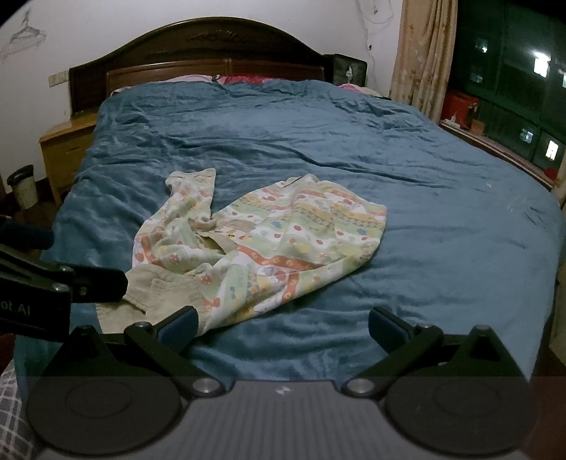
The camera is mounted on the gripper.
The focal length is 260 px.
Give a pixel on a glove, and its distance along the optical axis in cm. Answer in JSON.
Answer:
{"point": null, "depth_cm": null}
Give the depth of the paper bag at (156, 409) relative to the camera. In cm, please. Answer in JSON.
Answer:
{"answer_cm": null}
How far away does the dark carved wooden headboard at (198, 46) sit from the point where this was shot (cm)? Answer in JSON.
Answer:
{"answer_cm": 143.7}
